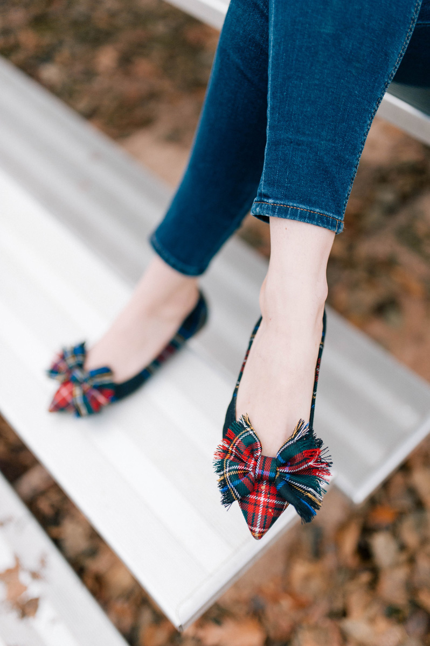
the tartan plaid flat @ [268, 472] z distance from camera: 0.64 metres.
